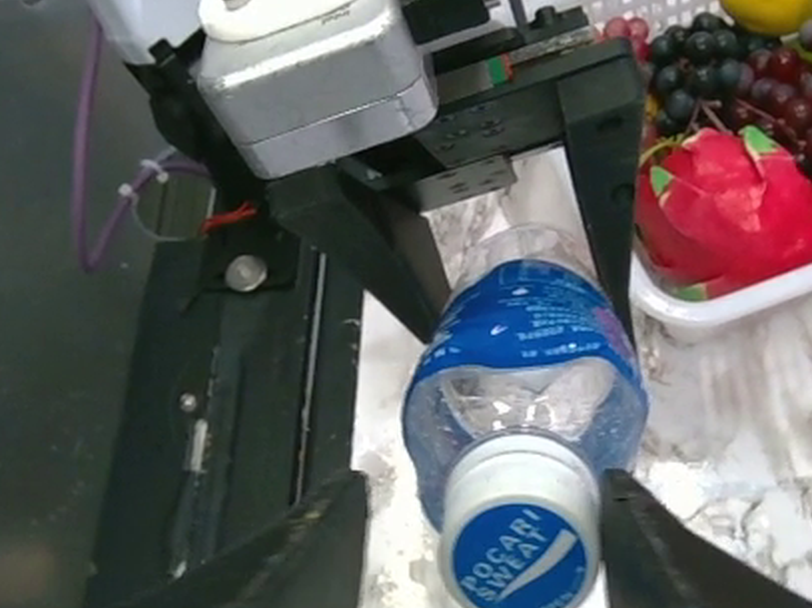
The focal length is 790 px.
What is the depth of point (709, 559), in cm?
9.7
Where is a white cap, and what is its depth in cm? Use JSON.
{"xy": [519, 557], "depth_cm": 14.1}
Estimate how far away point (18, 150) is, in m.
0.64
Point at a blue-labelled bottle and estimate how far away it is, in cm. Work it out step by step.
Location: (523, 403)
Opposite edges: (410, 390), (631, 460)
Size in pixels = √((631 - 410)² + (460 - 390)²) = 232 px
True size ≈ 5.3 cm
Depth = focal length × true size / size in pixels = 790 × 5.3 / 232 = 18.0 cm
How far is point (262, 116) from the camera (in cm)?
15.0
